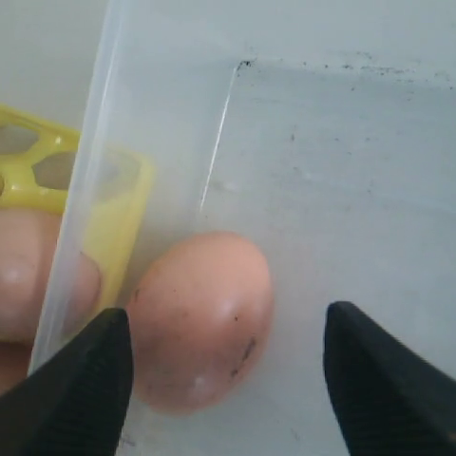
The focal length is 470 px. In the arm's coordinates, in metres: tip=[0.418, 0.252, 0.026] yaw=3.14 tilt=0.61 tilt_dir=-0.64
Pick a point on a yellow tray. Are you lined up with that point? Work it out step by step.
Yellow tray: pixel (28, 176)
Going straight down, the gripper lands at: (235, 336)
Gap right in the picture ≈ -0.086 m
Gap up in the picture ≈ 0.044 m
Picture right, in the arm's axes = (cos(yaw), sin(yaw)) = (cos(3.14), sin(3.14)) = (-1.000, 0.002)
Picture up, in the arm's axes = (-sin(yaw), cos(yaw)) = (-0.002, -1.000)
Move = gap right × picture right + gap up × picture up = -0.086 × (-1.000, 0.002) + 0.044 × (-0.002, -1.000) = (0.086, -0.044) m
Target = tip + move = (0.418, 0.252) + (0.086, -0.044) = (0.504, 0.208) m
Length of the move = √(0.086² + (-0.044)²) = 0.097 m
Lined up (within 0.02 m)? 0.097 ≥ 0.02, so no
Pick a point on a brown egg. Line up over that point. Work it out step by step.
Brown egg: pixel (199, 308)
Going straight down, the gripper lands at: (235, 336)
Gap right in the picture ≈ -0.008 m
Gap up in the picture ≈ 0.007 m
Picture right, in the arm's axes = (cos(yaw), sin(yaw)) = (cos(3.14), sin(3.14)) = (-1.000, 0.002)
Picture up, in the arm's axes = (-sin(yaw), cos(yaw)) = (-0.002, -1.000)
Move = gap right × picture right + gap up × picture up = -0.008 × (-1.000, 0.002) + 0.007 × (-0.002, -1.000) = (0.008, -0.007) m
Target = tip + move = (0.418, 0.252) + (0.008, -0.007) = (0.426, 0.245) m
Length of the move = √(0.008² + (-0.007)²) = 0.011 m
Lined up to begin with (within 0.02 m)? 0.011 < 0.02, so yes
